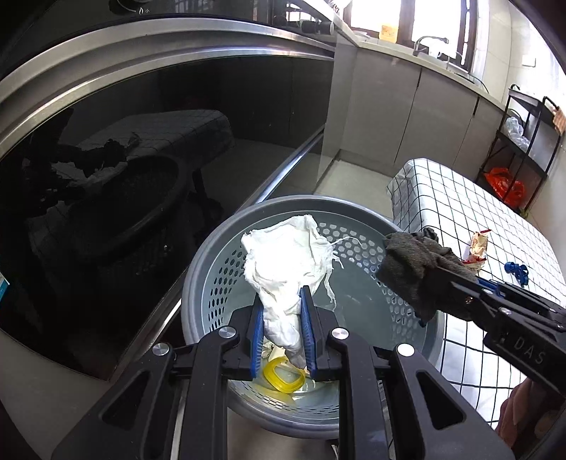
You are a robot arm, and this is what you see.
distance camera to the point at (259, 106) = 29.8 cm
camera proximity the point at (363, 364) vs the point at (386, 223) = the point at (363, 364)
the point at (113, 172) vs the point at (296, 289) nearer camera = the point at (296, 289)
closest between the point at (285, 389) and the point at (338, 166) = the point at (285, 389)
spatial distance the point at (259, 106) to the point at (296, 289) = 30.2 cm
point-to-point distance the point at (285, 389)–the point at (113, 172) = 40.0 cm
